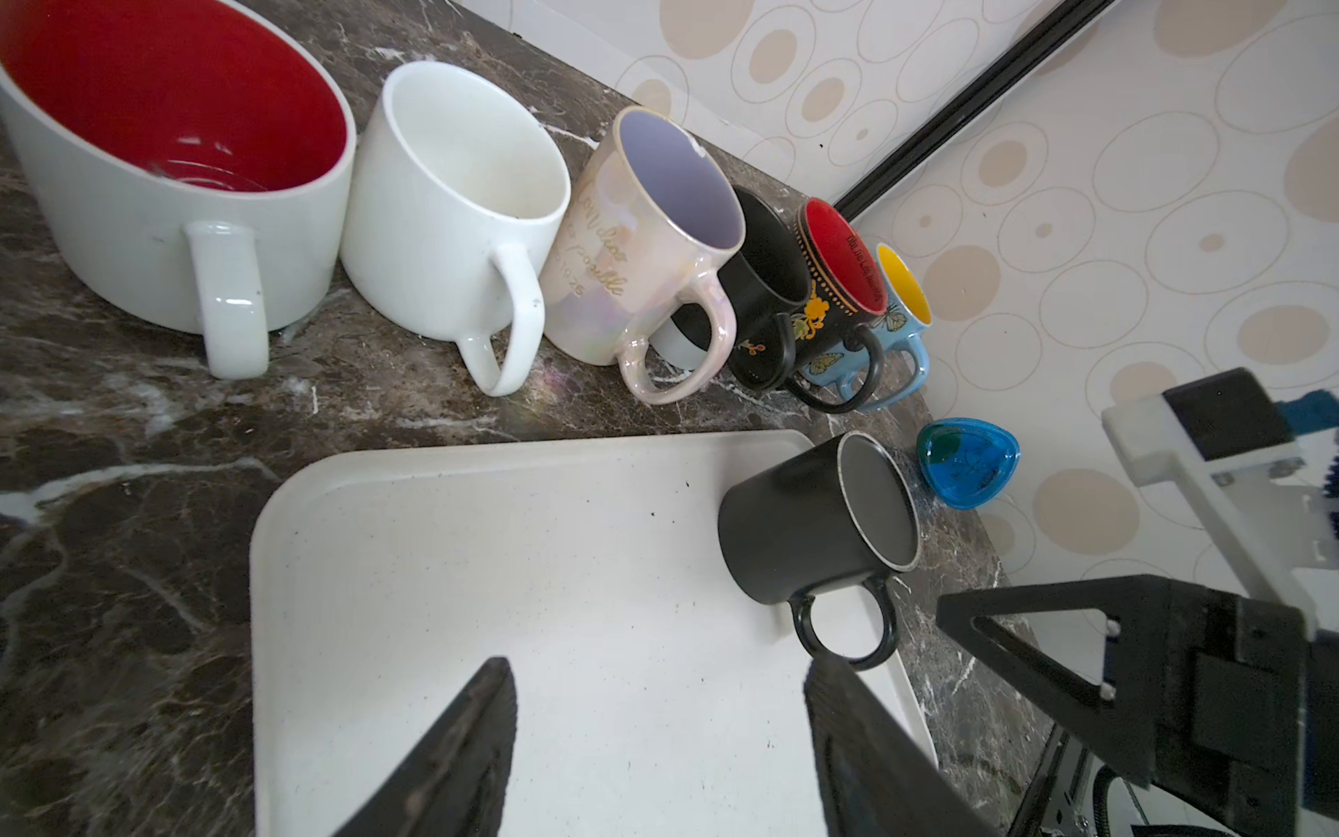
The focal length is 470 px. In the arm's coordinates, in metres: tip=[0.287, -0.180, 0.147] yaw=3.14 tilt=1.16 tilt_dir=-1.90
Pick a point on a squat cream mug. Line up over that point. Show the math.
Squat cream mug: pixel (485, 158)
Where the gripper would land: (452, 721)
Error right in the image ≈ -0.055 m (measured in the arm's xy plane; from this camera angle, the point appears right of the landing spot)
Error up in the image ≈ 0.226 m
Image right, in the arm's axes = (cos(yaw), sin(yaw)) = (cos(3.14), sin(3.14)) = (-1.000, 0.002)
Image up, in the arm's axes = (-sin(yaw), cos(yaw)) = (-0.002, -1.000)
Move = error right × image right + error up × image up = -0.055 × (-1.000, 0.002) + 0.226 × (-0.002, -1.000) = (0.055, -0.226) m
New position = tip + move = (0.287, -0.180) + (0.055, -0.226) = (0.342, -0.406) m
Length of the move = √(0.055² + (-0.226)²) = 0.233 m
Already lined up (within 0.02 m)? 0.233 ≥ 0.02, so no
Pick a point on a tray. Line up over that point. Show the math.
Tray: pixel (541, 553)
Where the gripper would land: (452, 721)
Error right in the image ≈ 0.027 m
Error up in the image ≈ 0.068 m
Image right, in the arm's axes = (cos(yaw), sin(yaw)) = (cos(3.14), sin(3.14)) = (-1.000, 0.002)
Image up, in the arm's axes = (-sin(yaw), cos(yaw)) = (-0.002, -1.000)
Move = error right × image right + error up × image up = 0.027 × (-1.000, 0.002) + 0.068 × (-0.002, -1.000) = (-0.027, -0.068) m
New position = tip + move = (0.287, -0.180) + (-0.027, -0.068) = (0.260, -0.248) m
Length of the move = √((-0.027)² + (-0.068)²) = 0.073 m
Already lined up (within 0.02 m)? 0.073 ≥ 0.02, so no
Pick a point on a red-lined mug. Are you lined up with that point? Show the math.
Red-lined mug: pixel (178, 123)
Where the gripper would land: (452, 721)
Error right in the image ≈ -0.162 m
Error up in the image ≈ 0.193 m
Image right, in the arm's axes = (cos(yaw), sin(yaw)) = (cos(3.14), sin(3.14)) = (-1.000, 0.002)
Image up, in the arm's axes = (-sin(yaw), cos(yaw)) = (-0.002, -1.000)
Move = error right × image right + error up × image up = -0.162 × (-1.000, 0.002) + 0.193 × (-0.002, -1.000) = (0.162, -0.193) m
New position = tip + move = (0.287, -0.180) + (0.162, -0.193) = (0.449, -0.373) m
Length of the move = √(0.162² + (-0.193)²) = 0.252 m
Lined up (within 0.02 m)? 0.252 ≥ 0.02, so no
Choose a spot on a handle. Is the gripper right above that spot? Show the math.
Handle: pixel (876, 582)
Where the gripper would land: (452, 721)
Error right in the image ≈ 0.191 m
Error up in the image ≈ 0.062 m
Image right, in the arm's axes = (cos(yaw), sin(yaw)) = (cos(3.14), sin(3.14)) = (-1.000, 0.002)
Image up, in the arm's axes = (-sin(yaw), cos(yaw)) = (-0.002, -1.000)
Move = error right × image right + error up × image up = 0.191 × (-1.000, 0.002) + 0.062 × (-0.002, -1.000) = (-0.191, -0.062) m
New position = tip + move = (0.287, -0.180) + (-0.191, -0.062) = (0.096, -0.242) m
Length of the move = √((-0.191)² + (-0.062)²) = 0.201 m
Lined up (within 0.02 m)? 0.201 ≥ 0.02, so no
